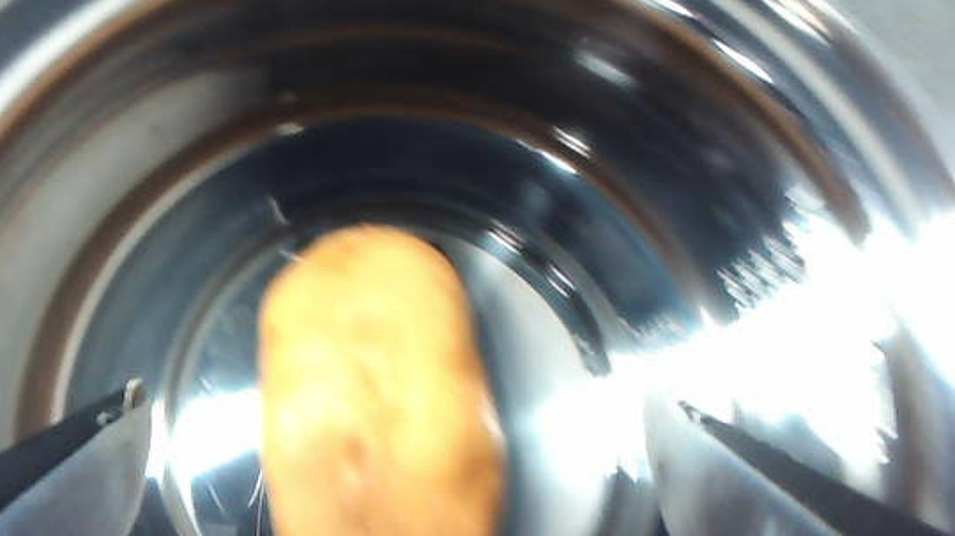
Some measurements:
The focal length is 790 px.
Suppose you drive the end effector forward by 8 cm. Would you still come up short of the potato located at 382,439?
No.
